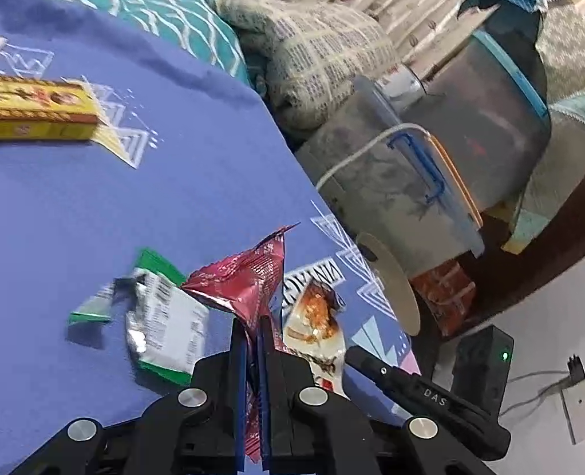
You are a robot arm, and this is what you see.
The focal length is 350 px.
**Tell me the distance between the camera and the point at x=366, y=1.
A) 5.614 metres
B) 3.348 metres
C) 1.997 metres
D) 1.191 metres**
D

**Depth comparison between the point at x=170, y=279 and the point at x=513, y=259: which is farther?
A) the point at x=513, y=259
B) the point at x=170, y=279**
A

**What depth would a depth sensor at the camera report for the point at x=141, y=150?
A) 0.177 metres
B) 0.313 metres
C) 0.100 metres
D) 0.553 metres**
B

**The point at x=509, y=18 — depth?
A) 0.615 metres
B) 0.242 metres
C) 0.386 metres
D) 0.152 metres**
A

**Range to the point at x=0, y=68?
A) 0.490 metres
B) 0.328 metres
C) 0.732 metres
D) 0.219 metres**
D

